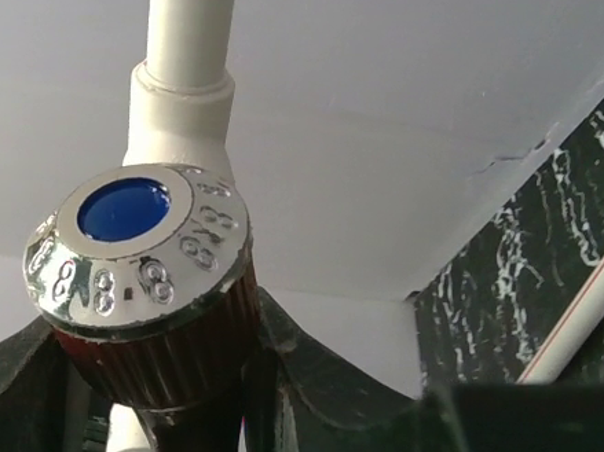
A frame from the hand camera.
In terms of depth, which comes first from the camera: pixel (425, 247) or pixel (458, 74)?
pixel (458, 74)
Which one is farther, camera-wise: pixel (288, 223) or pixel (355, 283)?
pixel (355, 283)
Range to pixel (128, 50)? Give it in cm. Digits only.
56.8
